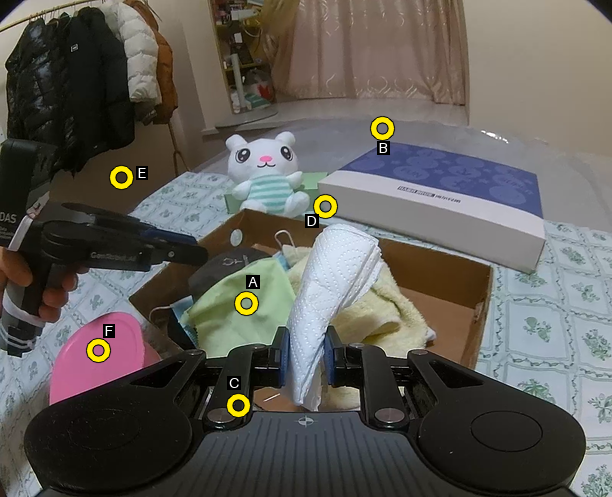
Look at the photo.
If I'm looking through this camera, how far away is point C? 7 centimeters
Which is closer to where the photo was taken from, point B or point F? point F
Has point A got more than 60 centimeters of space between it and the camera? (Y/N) N
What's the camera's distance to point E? 121 centimeters
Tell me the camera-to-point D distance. 47 centimeters
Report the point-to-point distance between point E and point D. 127 centimeters
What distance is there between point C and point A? 21 centimeters
